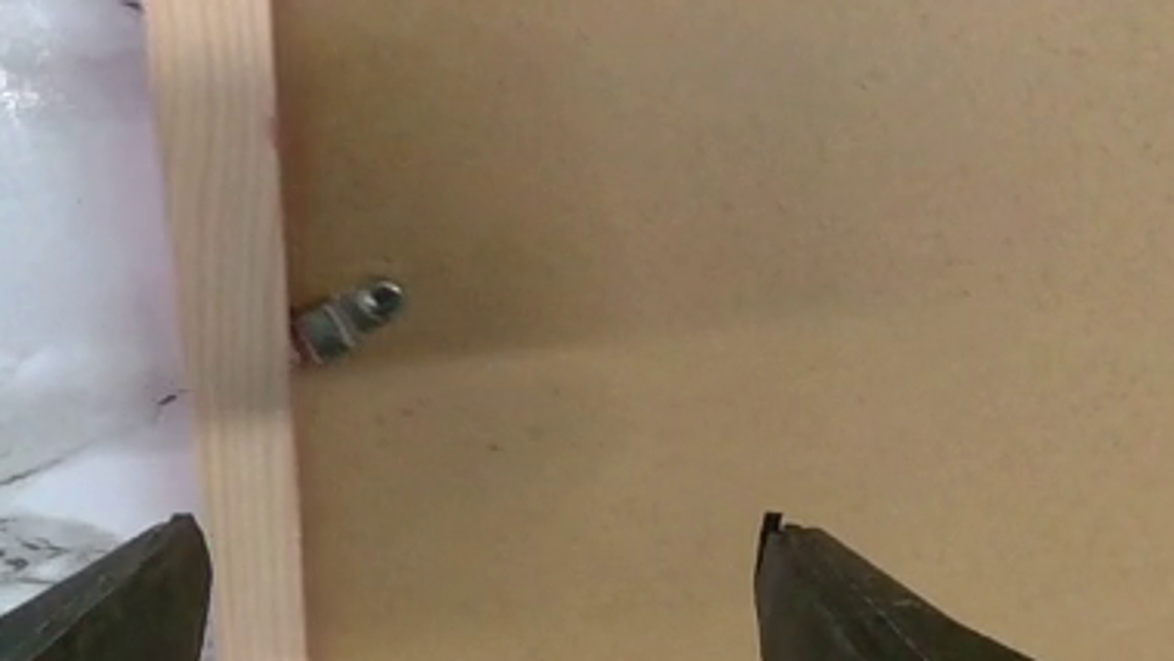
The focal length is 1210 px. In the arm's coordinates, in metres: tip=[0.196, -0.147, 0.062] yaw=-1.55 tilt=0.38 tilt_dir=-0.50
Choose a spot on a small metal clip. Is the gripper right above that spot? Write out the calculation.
Small metal clip: at (325, 328)
Spot straight below the gripper: (441, 365)
Offset right in the image ~ -0.018 m
Offset up in the image ~ 0.008 m
Image right, in the arm's axes = (cos(yaw), sin(yaw)) = (cos(-1.55), sin(-1.55)) = (0.021, -1.000)
Image up, in the arm's axes = (-sin(yaw), cos(yaw)) = (1.000, 0.021)
Move = offset right * image right + offset up * image up = -0.018 * (0.021, -1.000) + 0.008 * (1.000, 0.021) = (0.008, 0.018) m
Target = tip + move = (0.196, -0.147) + (0.008, 0.018) = (0.204, -0.129) m
Length of the move = sqrt(0.008**2 + 0.018**2) = 0.01970 m
Lined up (within 0.02 m)? 0.01970 < 0.02, so yes
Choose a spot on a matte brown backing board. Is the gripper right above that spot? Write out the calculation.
Matte brown backing board: at (922, 103)
Spot straight below the gripper: (441, 365)
Offset right in the image ~ 0.074 m
Offset up in the image ~ 0.038 m
Image right, in the arm's axes = (cos(yaw), sin(yaw)) = (cos(-1.55), sin(-1.55)) = (0.021, -1.000)
Image up, in the arm's axes = (-sin(yaw), cos(yaw)) = (1.000, 0.021)
Move = offset right * image right + offset up * image up = 0.074 * (0.021, -1.000) + 0.038 * (1.000, 0.021) = (0.040, -0.073) m
Target = tip + move = (0.196, -0.147) + (0.040, -0.073) = (0.236, -0.220) m
Length of the move = sqrt(0.040**2 + (-0.073)**2) = 0.083 m
Lined up (within 0.02 m)? 0.083 >= 0.02, so no
